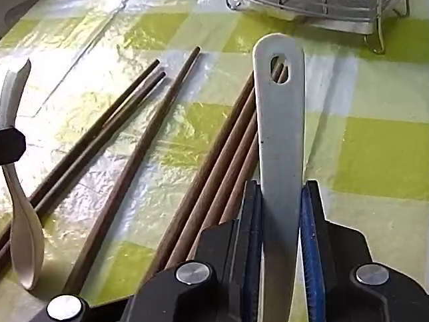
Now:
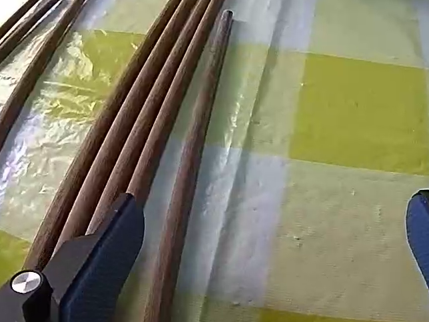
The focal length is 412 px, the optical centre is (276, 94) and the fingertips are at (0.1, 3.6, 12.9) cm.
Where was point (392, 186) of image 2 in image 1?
[402, 208]
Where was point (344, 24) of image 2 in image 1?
[377, 93]
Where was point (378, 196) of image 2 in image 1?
[392, 215]
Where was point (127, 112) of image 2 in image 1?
[221, 163]
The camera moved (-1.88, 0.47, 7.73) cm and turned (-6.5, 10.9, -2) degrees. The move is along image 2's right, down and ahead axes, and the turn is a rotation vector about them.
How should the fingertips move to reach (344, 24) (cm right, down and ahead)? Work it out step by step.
In image 1: (377, 93)
Lens distortion: small
Without the rotation = (377, 93) rotated by (6.5, -10.9, 2) degrees = (298, 49)
Disparity in x = 298 - 344 = -46 px
Pixels from centre = 298 - 276 = 22 px
Depth = (focal length × move right - pixels from centre × move ahead) / disparity = (412 × (-1.88) - 22 × 7.73) / (-46) = (-774.56 - 170.06) / (-46) = -944.62 / (-46) = 20.5 cm
Right of the camera ≈ 3.5 cm
Down from the camera ≈ -3.6 cm
Offset = (right, down, depth) - fingertips = (3.5, -3.6, 20.5) - (0.1, 3.6, 12.9) = (3.4, -7.2, 7.6) cm
Between the fingers? no
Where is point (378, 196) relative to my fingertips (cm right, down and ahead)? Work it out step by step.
In image 1: (392, 215)
Lens distortion: noticeable, but triangulation still works here
Without the rotation = (392, 215) rotated by (6.5, -10.9, 2) degrees = (306, 165)
Disparity in x = 306 - 378 = -72 px
Pixels from centre = 306 - 276 = 30 px
Depth = (focal length × move right - pixels from centre × move ahead) / disparity = (412 × (-1.88) - 30 × 7.73) / (-72) = (-774.56 - 231.9) / (-72) = -1006.46 / (-72) = 14.0 cm
Right of the camera ≈ 3.6 cm
Down from the camera ≈ 3.6 cm
Offset = (right, down, depth) - fingertips = (3.6, 3.6, 14.0) - (0.1, 3.6, 12.9) = (3.5, 0.0, 1.1) cm
Between the fingers? maybe
